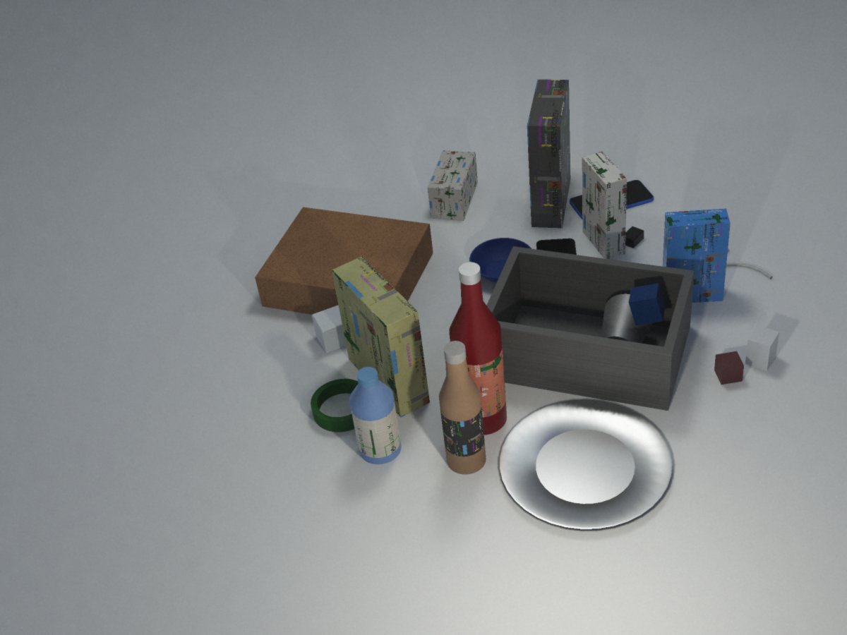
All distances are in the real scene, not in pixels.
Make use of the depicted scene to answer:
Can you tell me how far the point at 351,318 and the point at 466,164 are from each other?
0.521 m

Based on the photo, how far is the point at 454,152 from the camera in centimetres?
227.3

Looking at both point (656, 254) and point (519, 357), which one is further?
point (656, 254)

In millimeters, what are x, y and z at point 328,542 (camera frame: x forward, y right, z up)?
(1680, -136, -324)

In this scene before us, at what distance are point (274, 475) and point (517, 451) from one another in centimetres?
37.2

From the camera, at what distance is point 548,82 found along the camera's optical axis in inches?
84.42

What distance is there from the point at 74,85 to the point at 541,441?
5.248ft

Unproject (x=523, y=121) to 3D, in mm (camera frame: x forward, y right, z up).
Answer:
(2467, 211, 413)

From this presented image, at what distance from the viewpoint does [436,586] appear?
1.606m

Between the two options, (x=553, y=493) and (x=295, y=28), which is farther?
(x=295, y=28)

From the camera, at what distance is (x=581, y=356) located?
5.888ft

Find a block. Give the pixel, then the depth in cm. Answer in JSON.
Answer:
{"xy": [728, 367], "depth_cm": 181.8}

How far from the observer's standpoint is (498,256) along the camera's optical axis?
83.57 inches

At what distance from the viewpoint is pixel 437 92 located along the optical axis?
2589 millimetres

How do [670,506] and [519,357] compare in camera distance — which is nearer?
[670,506]

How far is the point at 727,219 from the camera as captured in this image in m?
1.883

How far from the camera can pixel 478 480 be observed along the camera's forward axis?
1.740 m

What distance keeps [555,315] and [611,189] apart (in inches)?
9.30
